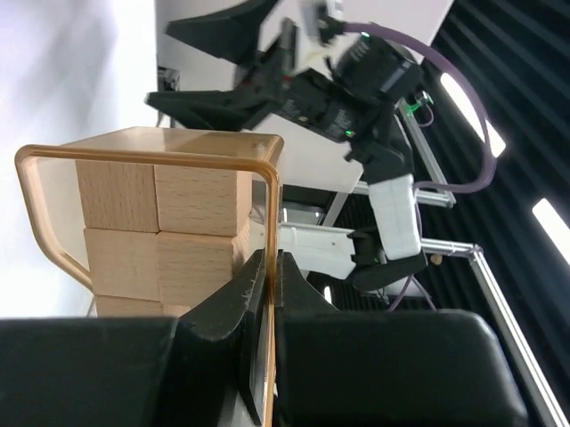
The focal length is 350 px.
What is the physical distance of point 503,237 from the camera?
2683 millimetres

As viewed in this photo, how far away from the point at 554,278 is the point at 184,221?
2.81 m

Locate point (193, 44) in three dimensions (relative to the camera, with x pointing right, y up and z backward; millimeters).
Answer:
(-98, 176, -360)

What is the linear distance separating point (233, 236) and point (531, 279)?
2.87m

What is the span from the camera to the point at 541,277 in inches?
92.18

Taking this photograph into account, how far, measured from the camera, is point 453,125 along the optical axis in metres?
3.24

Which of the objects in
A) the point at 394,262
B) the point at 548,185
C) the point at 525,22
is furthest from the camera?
the point at 525,22

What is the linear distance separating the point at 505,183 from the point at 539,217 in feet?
1.97

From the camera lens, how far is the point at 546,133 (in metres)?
2.60

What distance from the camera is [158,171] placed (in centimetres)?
11.7

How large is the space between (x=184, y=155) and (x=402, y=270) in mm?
508

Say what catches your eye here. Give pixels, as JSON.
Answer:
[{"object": "amber see-through tray", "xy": [267, 178]}]

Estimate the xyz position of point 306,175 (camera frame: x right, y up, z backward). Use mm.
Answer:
(52, 109, -1000)

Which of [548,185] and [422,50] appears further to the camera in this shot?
[548,185]

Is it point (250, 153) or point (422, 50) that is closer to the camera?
point (250, 153)

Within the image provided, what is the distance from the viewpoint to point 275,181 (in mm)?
111

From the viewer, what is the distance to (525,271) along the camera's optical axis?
8.034ft

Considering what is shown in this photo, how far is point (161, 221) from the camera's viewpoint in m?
0.12
